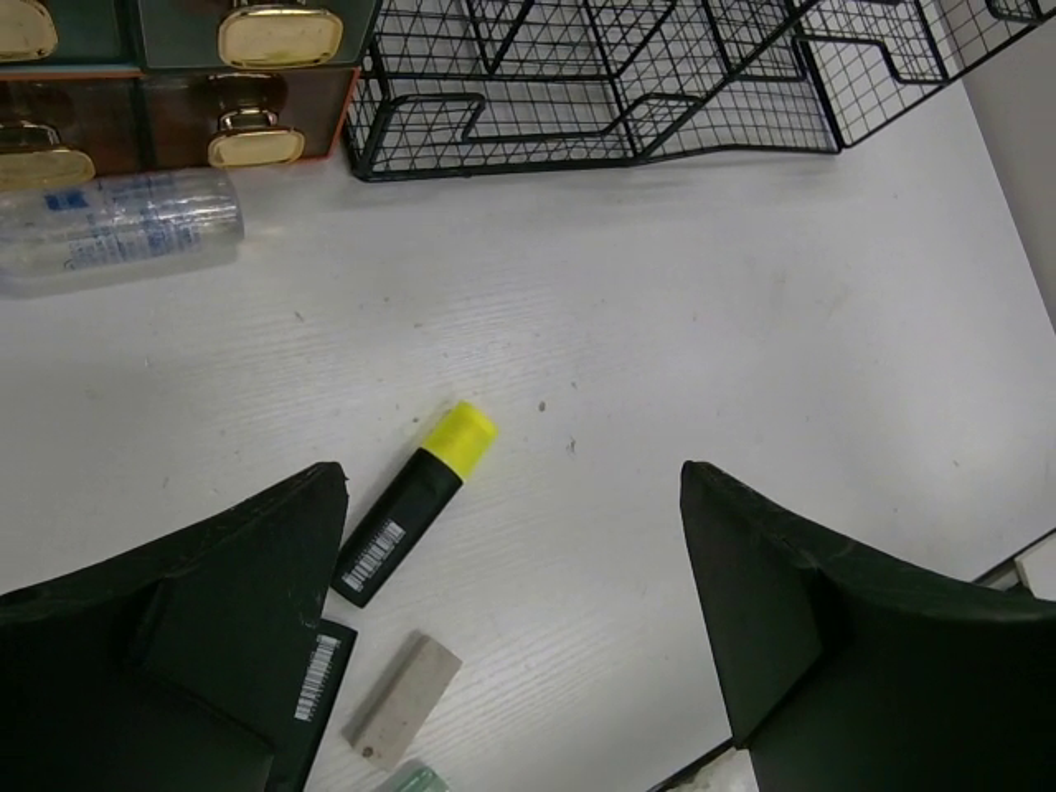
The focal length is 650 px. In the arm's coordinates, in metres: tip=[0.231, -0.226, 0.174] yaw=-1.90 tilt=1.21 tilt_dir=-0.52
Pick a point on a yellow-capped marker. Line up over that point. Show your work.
Yellow-capped marker: at (413, 504)
Going straight down, the gripper lands at: (366, 528)
Gap right in the picture ≈ 0.020 m
Gap up in the picture ≈ 0.011 m
Picture right, in the arm's axes = (cos(yaw), sin(yaw)) = (cos(-1.90), sin(-1.90)) = (-0.323, -0.946)
Picture up, in the arm's axes = (-sin(yaw), cos(yaw)) = (0.946, -0.323)
Move = gap right × picture right + gap up × picture up = 0.020 × (-0.323, -0.946) + 0.011 × (0.946, -0.323) = (0.004, -0.022) m
New position = tip + move = (0.231, -0.226) + (0.004, -0.022) = (0.235, -0.248) m
Distance to move = √(0.004² + (-0.022)²) = 0.022 m
Lined up already (within 0.02 m)? 0.022 ≥ 0.02, so no
